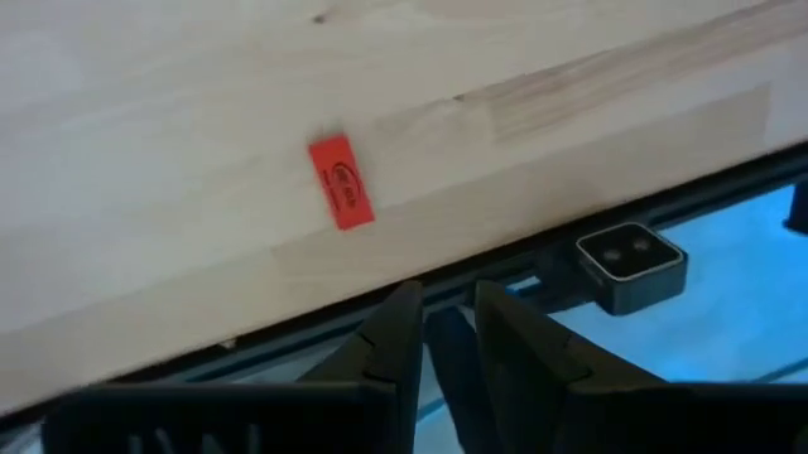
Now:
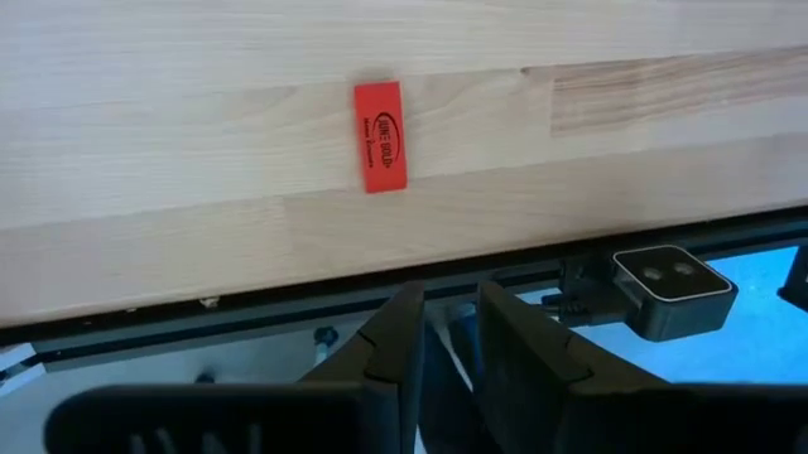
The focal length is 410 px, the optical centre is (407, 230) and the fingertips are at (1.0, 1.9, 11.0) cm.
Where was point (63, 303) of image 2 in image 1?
[106, 367]
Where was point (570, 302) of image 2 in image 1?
[544, 290]
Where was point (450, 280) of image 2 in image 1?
[436, 288]
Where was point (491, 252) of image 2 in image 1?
[467, 257]
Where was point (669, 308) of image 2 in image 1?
[627, 285]
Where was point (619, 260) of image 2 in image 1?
[582, 246]
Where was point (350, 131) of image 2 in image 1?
[314, 183]
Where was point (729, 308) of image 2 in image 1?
[685, 274]
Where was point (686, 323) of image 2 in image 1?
[646, 295]
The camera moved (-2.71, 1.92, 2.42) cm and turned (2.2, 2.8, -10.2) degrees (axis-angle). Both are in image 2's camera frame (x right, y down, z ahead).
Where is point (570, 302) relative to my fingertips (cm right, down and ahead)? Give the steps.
In image 1: (544, 290)
Lens distortion: small
With the camera's turn undone = (544, 290) rotated by (-2.2, -2.8, 10.2) degrees = (509, 327)
Parallax in x = 509 − 570 = -61 px
Pixels from centre = 509 − 407 = 102 px
Depth = (focal length × move right − pixels from centre × move ahead) ÷ parallax = (410 × (-2.71) − 102 × 2.42) ÷ (-61) = (-1111.1 − 246.84) ÷ (-61) = -1357.94 ÷ (-61) = 22.3 cm
Right of the camera = (x − centre x) × depth ÷ focal length = (570 − 407) × 22.3 ÷ 410 = 8.9 cm
Down from the camera = (y − centre y) × depth ÷ focal length = (302 − 230) × 22.3 ÷ 410 = 3.9 cm
From the fingertips = (right, down, depth) − fingertips = (8.9, 3.9, 22.3) − (1.0, 1.9, 11.0) = (7.9, 2.0, 11.3) cm
If I closed now, would that point be between the fingertips? no
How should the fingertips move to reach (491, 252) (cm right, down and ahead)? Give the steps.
In image 1: (467, 257)
Lens distortion: small
With the camera's turn undone = (467, 257) rotated by (-2.2, -2.8, 10.2) degrees = (440, 281)
Parallax in x = 440 − 491 = -51 px
Pixels from centre = 440 − 407 = 33 px
Depth = (focal length × move right − pixels from centre × move ahead) ÷ parallax = (410 × (-2.71) − 33 × 2.42) ÷ (-51) = (-1111.1 − 79.86) ÷ (-51) = -1190.96 ÷ (-51) = 23.4 cm
Right of the camera = (x − centre x) × depth ÷ focal length = (491 − 407) × 23.4 ÷ 410 = 4.8 cm
Down from the camera = (y − centre y) × depth ÷ focal length = (252 − 230) × 23.4 ÷ 410 = 1.3 cm
From the fingertips = (right, down, depth) − fingertips = (4.8, 1.3, 23.4) − (1.0, 1.9, 11.0) = (3.8, -0.6, 12.4) cm
If I closed now, would that point be between the fingertips? no
